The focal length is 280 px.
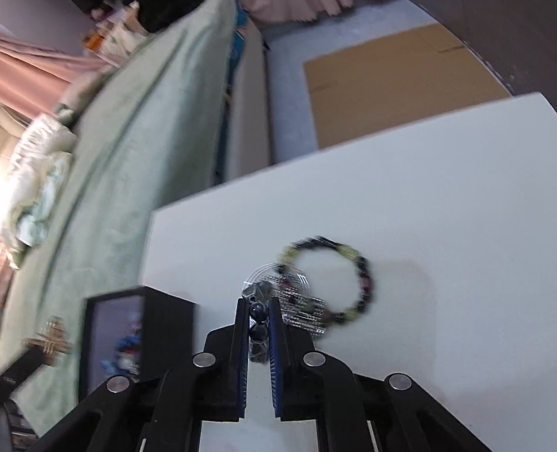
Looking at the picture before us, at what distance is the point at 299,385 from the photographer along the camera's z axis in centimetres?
7.1

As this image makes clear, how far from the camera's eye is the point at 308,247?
0.676 ft

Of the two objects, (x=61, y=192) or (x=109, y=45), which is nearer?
(x=61, y=192)

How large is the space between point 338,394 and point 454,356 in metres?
0.112

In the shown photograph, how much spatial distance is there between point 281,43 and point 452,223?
1.540 meters

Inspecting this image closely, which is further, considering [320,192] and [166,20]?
[166,20]

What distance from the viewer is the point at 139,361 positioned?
0.522ft

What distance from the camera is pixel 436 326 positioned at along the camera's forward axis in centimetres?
14.0

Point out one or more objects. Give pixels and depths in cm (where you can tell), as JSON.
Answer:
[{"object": "beaded bracelet", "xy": [346, 259]}, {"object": "white counter", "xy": [460, 218], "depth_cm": 15.8}]

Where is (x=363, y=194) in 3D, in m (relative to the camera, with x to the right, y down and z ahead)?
(0.064, -0.024, 0.202)

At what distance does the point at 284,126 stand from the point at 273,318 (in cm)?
97.2

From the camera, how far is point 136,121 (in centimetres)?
54.9

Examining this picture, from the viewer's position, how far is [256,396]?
17.2 centimetres

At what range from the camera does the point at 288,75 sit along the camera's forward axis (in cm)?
113.4

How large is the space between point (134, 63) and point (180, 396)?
1.431 m

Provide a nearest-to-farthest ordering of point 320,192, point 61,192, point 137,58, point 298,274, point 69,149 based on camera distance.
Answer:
point 298,274 → point 320,192 → point 61,192 → point 69,149 → point 137,58

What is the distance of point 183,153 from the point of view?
0.437 metres

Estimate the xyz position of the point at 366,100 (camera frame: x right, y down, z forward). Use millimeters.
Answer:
(303, -425, 851)
